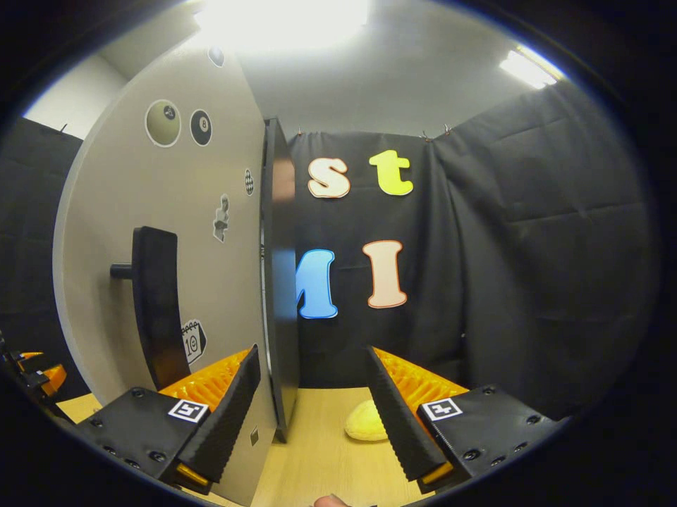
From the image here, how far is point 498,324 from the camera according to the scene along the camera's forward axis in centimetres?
62.5

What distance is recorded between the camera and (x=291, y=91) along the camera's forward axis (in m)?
1.018

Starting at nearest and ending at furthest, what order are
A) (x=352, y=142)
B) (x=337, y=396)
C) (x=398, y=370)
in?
(x=398, y=370), (x=337, y=396), (x=352, y=142)

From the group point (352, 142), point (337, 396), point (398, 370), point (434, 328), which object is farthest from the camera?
point (352, 142)

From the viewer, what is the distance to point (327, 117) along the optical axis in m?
1.003

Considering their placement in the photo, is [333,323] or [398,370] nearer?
[398,370]

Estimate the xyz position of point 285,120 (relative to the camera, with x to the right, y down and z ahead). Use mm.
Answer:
(-250, -799, 977)

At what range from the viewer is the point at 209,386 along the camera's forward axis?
0.084 metres

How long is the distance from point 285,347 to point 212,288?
0.914 ft

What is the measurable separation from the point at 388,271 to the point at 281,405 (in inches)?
26.49

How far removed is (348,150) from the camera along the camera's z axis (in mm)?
983

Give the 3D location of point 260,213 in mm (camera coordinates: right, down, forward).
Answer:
(-132, -80, 365)

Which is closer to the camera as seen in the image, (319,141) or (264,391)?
(264,391)

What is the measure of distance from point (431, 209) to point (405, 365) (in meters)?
0.926

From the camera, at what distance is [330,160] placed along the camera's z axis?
3.118 feet

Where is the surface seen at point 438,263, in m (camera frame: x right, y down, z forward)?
(0.410, 0.041, 0.862)

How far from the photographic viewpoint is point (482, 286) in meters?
0.710

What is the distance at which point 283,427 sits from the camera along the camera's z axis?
1.080 feet

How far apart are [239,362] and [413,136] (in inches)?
52.08

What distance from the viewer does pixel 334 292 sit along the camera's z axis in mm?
843

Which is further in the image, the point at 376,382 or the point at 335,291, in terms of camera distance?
the point at 335,291

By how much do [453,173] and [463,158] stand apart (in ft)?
0.338

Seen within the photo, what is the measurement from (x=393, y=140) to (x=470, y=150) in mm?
416
